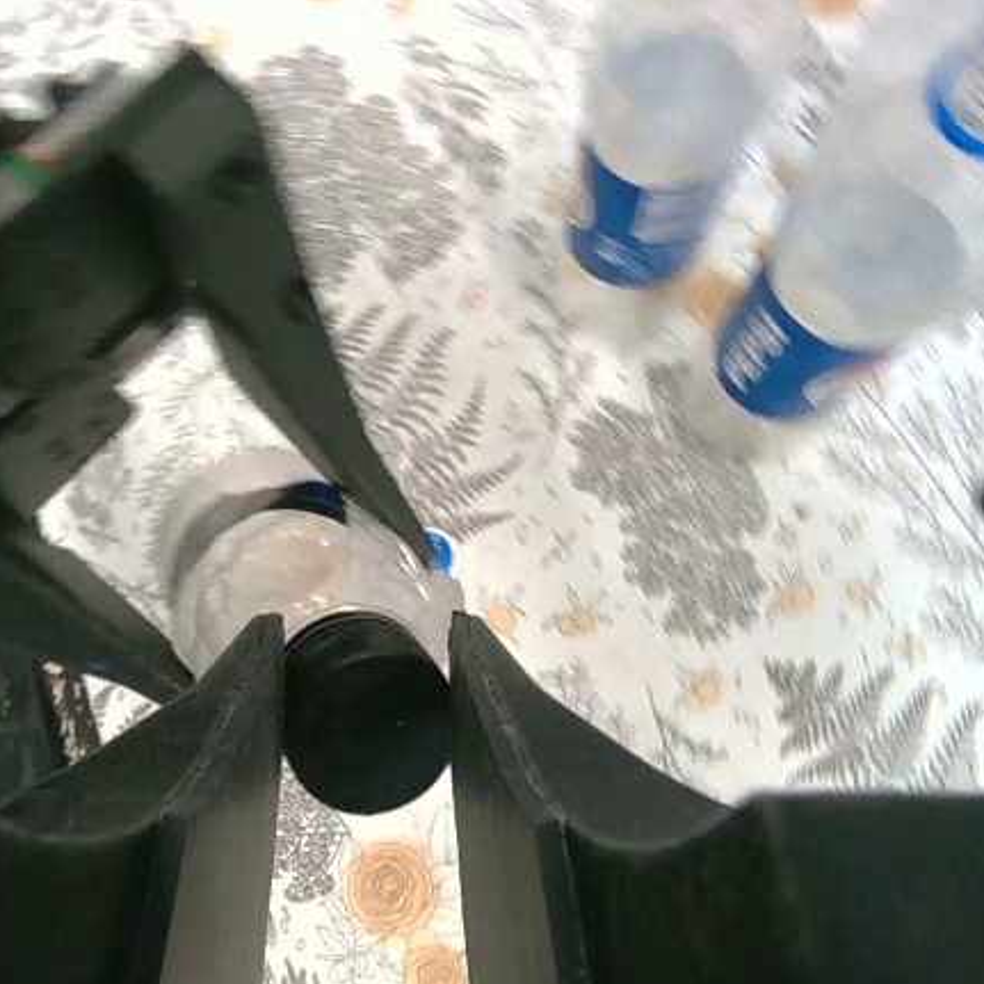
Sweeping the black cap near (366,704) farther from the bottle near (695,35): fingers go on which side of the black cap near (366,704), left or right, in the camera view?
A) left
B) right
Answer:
B)
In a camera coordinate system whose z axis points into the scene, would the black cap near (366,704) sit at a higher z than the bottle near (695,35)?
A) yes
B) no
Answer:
B)
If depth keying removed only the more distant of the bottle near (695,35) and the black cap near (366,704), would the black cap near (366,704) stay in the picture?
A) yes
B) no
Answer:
A)
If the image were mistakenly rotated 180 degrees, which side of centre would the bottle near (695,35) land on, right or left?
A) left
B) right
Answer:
A)
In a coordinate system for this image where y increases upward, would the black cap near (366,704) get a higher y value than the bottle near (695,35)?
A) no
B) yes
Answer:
A)
